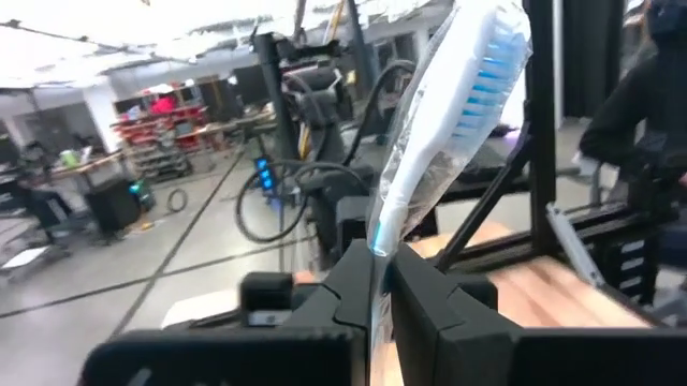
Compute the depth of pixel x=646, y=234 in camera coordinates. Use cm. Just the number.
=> 67
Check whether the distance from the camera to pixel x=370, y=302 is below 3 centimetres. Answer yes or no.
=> No
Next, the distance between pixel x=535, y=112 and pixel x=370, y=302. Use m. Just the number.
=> 0.56
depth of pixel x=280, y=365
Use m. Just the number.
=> 0.04
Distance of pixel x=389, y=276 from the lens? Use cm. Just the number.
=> 9
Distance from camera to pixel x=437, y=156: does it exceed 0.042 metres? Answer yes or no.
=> Yes
